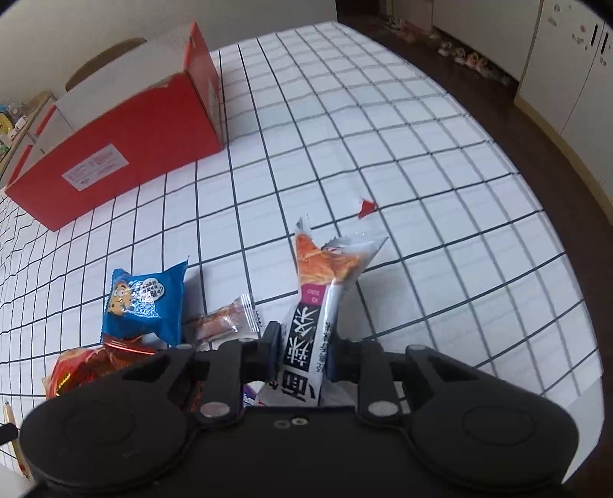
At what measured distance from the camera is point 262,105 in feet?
0.986

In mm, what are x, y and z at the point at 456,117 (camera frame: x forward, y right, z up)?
(252, 174, 159)

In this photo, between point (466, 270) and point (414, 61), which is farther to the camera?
point (414, 61)

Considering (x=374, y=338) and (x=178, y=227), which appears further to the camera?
(x=178, y=227)

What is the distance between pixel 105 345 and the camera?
5.87 inches

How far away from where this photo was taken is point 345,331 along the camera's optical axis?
18.1 centimetres

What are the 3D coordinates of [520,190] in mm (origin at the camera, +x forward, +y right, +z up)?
(203, 208, 67)

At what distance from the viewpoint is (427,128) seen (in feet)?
0.817

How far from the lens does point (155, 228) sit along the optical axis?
246mm

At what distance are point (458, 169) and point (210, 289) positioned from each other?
0.238 metres

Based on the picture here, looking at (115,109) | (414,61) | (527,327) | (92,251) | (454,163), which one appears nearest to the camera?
(527,327)

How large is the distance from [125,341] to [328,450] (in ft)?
0.524

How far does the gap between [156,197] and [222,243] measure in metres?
0.107

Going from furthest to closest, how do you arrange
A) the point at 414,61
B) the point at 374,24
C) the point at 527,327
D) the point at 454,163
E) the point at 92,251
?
the point at 374,24
the point at 414,61
the point at 92,251
the point at 454,163
the point at 527,327

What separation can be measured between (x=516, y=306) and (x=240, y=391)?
0.662ft

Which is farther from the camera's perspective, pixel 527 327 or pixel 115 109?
pixel 115 109

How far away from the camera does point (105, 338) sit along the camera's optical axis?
0.152 meters

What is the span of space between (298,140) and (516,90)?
2037 millimetres

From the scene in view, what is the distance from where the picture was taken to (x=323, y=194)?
23.0 centimetres

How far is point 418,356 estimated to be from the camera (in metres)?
0.083

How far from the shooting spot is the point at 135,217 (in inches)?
10.13

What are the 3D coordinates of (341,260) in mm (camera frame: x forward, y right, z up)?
(118, 17, 0)

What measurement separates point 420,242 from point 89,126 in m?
0.301
